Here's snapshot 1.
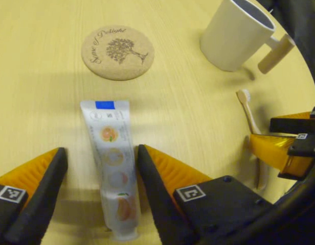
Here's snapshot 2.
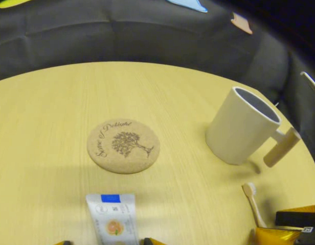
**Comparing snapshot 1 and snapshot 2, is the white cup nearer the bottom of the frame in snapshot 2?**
yes

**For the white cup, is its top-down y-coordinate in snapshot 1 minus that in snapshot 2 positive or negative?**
negative

